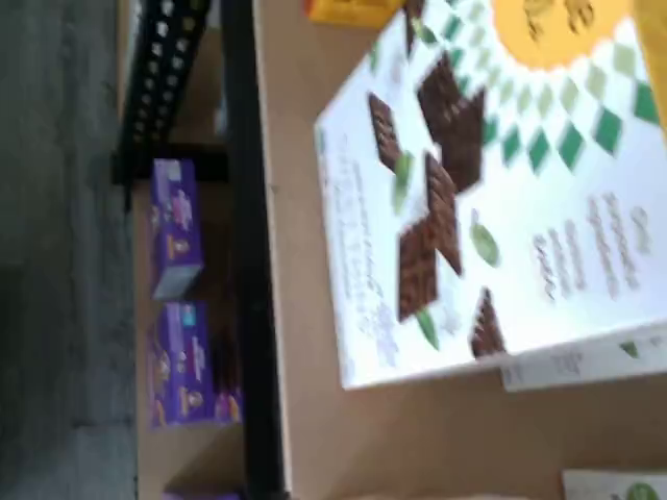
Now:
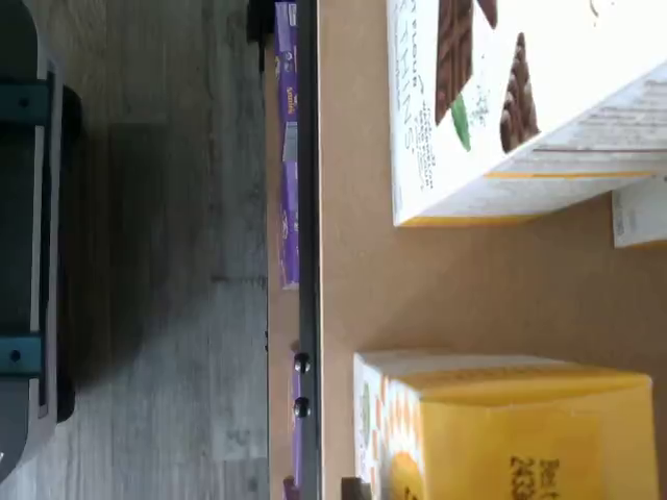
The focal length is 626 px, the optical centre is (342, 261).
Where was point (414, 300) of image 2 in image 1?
[365, 452]
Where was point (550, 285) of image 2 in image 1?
[464, 428]
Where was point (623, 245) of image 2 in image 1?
[513, 391]
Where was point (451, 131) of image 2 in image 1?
[417, 332]
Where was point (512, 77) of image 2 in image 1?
[480, 313]
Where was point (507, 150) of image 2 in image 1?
[477, 357]
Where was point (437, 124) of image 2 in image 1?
[399, 322]
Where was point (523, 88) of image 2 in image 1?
[491, 322]
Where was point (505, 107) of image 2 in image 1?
[475, 331]
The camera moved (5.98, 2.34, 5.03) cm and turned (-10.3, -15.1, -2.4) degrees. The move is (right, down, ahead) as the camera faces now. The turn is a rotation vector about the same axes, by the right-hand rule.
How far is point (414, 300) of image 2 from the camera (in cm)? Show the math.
Match in image 1: (365, 452)
Lens distortion: small
With the camera's turn undone = (365, 452) rotated by (10.3, 15.1, 2.4) degrees = (526, 343)
Disparity in x = 526 - 414 = 112 px
Pixels from centre = 526 - 342 = 184 px
Depth = (focal length · move right - pixels from centre · move ahead) / disparity = (626 · 5.98 - 184 · 5.03) / 112 = (3743.48 - 925.52) / 112 = 2817.96 / 112 = 25.2 cm
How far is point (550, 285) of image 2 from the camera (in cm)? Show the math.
Match in image 1: (464, 428)
Lens distortion: small
With the camera's turn undone = (464, 428) rotated by (10.3, 15.1, 2.4) degrees = (636, 329)
Disparity in x = 636 - 550 = 86 px
Pixels from centre = 636 - 342 = 294 px
Depth = (focal length · move right - pixels from centre · move ahead) / disparity = (626 · 5.98 - 294 · 5.03) / 86 = (3743.48 - 1478.82) / 86 = 2264.66 / 86 = 26.3 cm
